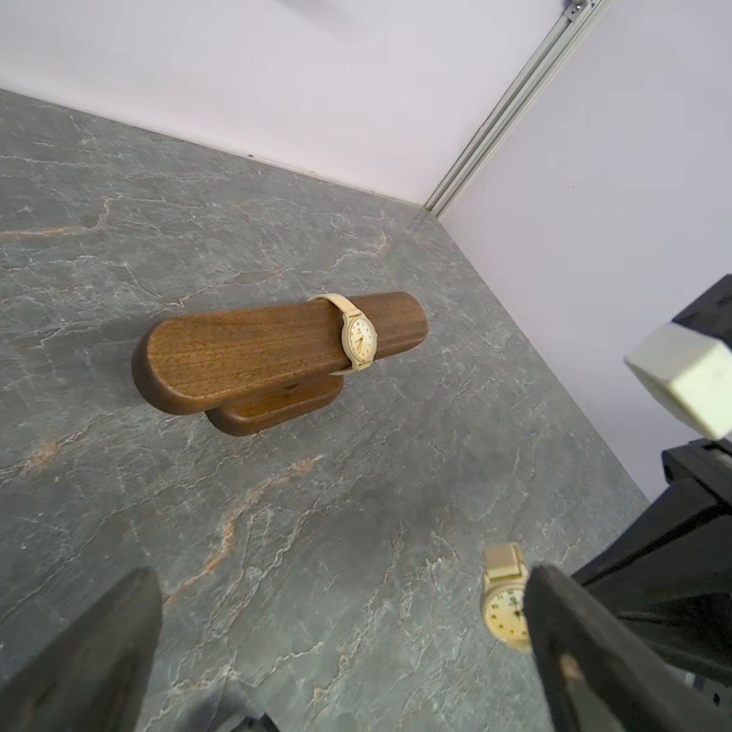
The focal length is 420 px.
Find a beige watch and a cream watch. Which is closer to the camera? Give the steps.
Beige watch: at (504, 579), depth ≈ 16.7 cm
Cream watch: at (360, 340), depth ≈ 29.8 cm
Depths: 16.7 < 29.8
Closer: beige watch
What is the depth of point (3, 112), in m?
0.371
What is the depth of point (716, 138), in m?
0.569
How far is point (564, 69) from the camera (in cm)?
71.1
